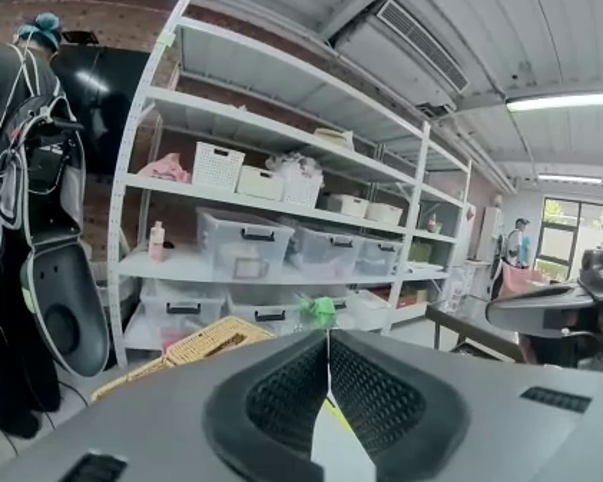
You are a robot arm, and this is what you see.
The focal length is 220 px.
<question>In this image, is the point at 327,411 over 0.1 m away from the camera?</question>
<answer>yes</answer>
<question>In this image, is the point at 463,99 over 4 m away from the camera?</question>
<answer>no</answer>
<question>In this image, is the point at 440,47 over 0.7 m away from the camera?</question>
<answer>yes</answer>
